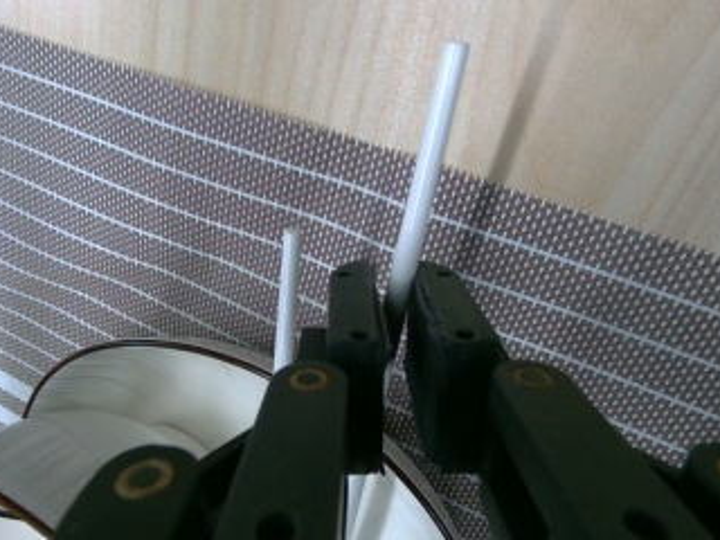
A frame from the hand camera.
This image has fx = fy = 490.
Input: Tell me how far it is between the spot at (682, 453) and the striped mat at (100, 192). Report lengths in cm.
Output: That's roughly 19.5 cm.
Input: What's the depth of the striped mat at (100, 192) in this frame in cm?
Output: About 16.8 cm from the camera.
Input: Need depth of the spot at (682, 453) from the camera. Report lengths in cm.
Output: Maybe 12.9 cm.
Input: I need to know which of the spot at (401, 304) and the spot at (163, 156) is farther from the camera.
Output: The spot at (163, 156) is further away.
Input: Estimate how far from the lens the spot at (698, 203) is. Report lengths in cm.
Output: About 11.0 cm from the camera.
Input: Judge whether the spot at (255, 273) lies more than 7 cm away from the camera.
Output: yes
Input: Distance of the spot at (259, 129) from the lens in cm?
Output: The spot at (259, 129) sits about 14.0 cm away.
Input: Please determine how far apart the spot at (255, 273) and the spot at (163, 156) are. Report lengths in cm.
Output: Around 4.7 cm, point to point.
